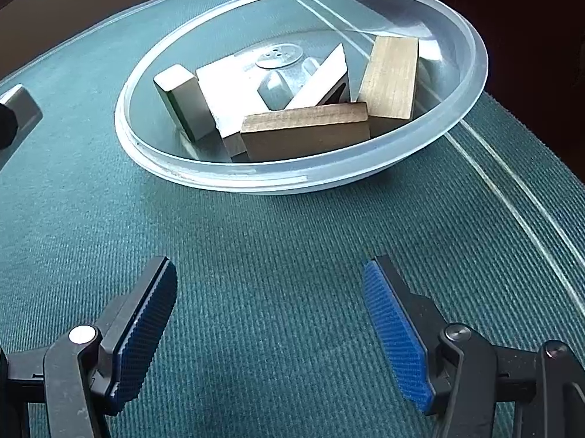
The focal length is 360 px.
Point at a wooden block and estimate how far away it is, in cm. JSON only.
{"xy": [304, 132], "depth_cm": 16.3}
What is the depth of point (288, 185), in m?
0.131
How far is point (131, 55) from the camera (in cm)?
35.5
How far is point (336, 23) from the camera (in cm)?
28.9
